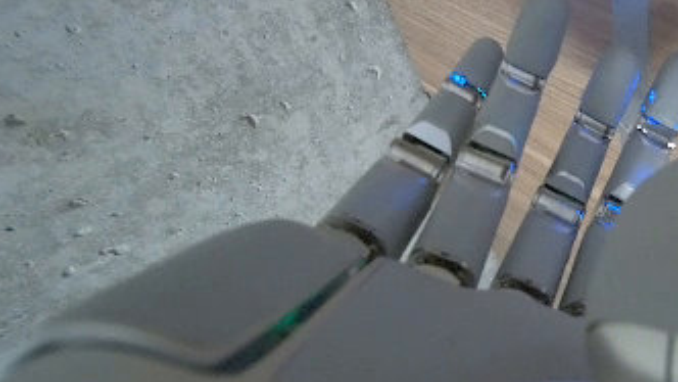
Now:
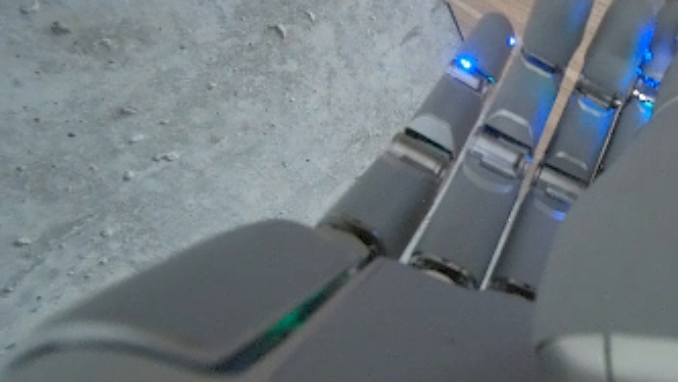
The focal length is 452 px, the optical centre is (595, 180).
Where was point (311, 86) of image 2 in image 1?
[281, 175]
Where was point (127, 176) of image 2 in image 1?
[67, 272]
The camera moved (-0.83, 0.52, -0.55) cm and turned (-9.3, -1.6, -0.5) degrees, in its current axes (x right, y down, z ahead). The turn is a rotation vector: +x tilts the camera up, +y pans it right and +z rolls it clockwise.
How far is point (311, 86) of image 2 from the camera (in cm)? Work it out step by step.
Same point in image 1: (281, 175)
Lens distortion: small, but non-square pixels can throw off triangulation
Depth ~ 33.4 cm
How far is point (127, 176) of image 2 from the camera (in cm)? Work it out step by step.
Same point in image 1: (67, 272)
Lens distortion: small, but non-square pixels can throw off triangulation
Depth ~ 27.3 cm
